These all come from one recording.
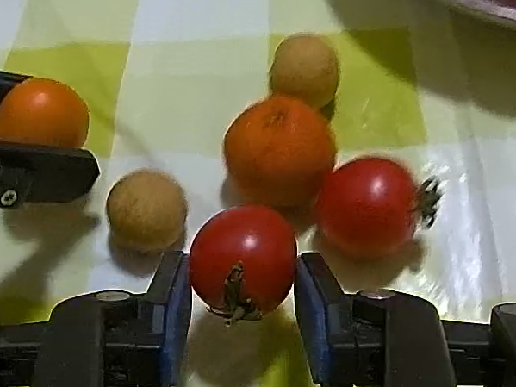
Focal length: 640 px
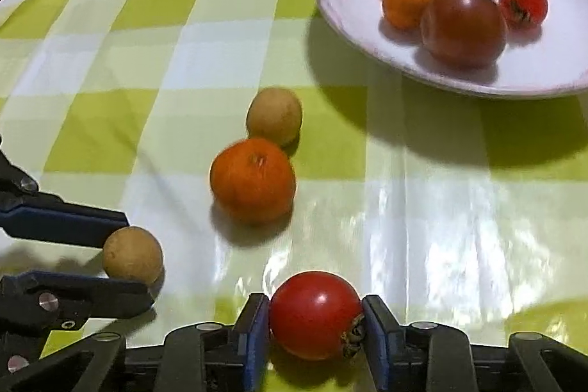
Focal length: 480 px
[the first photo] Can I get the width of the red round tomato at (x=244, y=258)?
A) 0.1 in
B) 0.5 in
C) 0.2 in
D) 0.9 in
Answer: D
